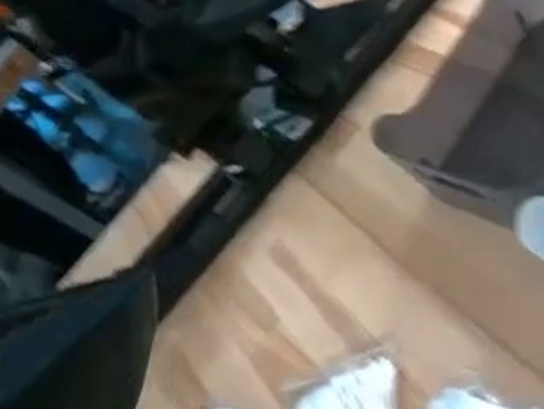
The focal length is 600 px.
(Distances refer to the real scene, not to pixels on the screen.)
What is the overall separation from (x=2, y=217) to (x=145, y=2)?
1490 millimetres

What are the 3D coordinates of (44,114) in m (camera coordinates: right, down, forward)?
(-1.006, -0.400, 2.724)

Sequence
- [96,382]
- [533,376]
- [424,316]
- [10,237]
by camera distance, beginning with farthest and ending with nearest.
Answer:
[10,237], [424,316], [533,376], [96,382]

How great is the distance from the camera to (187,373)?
52.4 centimetres

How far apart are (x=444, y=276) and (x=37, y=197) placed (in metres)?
1.347

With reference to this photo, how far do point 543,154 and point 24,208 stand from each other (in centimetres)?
148.9

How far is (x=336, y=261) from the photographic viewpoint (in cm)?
48.3

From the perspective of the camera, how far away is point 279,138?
564 millimetres

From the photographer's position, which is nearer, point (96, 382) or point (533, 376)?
point (96, 382)

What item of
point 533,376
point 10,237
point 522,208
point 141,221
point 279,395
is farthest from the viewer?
point 10,237

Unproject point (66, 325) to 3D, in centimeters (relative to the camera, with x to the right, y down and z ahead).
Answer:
(-2.8, 1.6, 8.3)

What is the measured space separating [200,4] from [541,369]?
282mm

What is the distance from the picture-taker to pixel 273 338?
0.482 metres

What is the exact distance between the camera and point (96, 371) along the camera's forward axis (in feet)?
0.277

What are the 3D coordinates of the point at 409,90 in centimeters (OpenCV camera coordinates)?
(12.3, -10.1, 52.5)

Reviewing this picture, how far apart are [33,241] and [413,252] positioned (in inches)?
59.41

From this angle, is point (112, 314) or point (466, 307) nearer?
point (112, 314)

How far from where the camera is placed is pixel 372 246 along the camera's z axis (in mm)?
467

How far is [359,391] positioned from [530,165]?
194 millimetres

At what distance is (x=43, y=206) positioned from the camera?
62.02 inches

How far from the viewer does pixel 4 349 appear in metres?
0.076

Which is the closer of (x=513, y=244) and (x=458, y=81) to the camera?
(x=513, y=244)

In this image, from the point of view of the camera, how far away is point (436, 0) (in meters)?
0.562
